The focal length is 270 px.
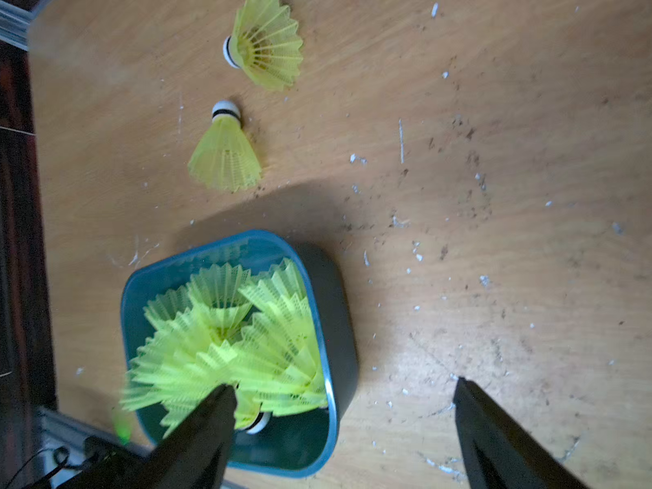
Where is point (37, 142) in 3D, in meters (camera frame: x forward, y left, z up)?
(0.560, 0.571, 0.188)

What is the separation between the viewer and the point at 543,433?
16.9 centimetres

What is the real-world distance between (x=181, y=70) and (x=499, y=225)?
1.222ft

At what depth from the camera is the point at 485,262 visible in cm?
18.2

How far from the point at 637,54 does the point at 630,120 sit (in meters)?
0.03

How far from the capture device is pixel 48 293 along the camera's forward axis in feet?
2.00

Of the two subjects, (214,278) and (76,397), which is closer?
(214,278)

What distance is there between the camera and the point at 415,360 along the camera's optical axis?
20.7cm

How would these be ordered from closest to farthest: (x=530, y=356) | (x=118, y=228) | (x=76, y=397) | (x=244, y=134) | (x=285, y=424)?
(x=530, y=356) → (x=285, y=424) → (x=244, y=134) → (x=118, y=228) → (x=76, y=397)

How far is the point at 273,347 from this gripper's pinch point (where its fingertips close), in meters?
0.12

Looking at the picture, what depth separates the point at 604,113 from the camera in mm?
149

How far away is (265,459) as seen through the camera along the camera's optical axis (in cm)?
20.7

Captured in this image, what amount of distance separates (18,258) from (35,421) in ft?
1.05

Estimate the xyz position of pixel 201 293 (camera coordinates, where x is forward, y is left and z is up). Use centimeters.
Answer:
(25.5, 11.3, -4.2)

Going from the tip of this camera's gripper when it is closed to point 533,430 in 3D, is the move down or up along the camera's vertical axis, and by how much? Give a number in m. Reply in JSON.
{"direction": "down", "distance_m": 0.062}

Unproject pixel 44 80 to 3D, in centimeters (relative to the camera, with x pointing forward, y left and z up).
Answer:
(53.3, 53.1, 28.8)

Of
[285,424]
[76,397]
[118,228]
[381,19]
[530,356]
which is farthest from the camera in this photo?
[76,397]

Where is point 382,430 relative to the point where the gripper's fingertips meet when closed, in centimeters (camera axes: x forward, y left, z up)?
(12.8, -4.3, -9.1)

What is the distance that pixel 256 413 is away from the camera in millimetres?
221

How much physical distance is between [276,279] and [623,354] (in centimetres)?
21.4

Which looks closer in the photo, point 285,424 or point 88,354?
point 285,424

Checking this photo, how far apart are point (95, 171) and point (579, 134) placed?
0.59m

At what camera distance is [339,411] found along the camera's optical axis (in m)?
0.17

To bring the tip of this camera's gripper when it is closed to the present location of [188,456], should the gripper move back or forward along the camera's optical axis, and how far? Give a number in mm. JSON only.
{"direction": "back", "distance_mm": 20}

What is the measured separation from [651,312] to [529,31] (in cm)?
16.8

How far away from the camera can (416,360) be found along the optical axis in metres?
0.21

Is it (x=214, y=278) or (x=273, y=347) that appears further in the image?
(x=214, y=278)
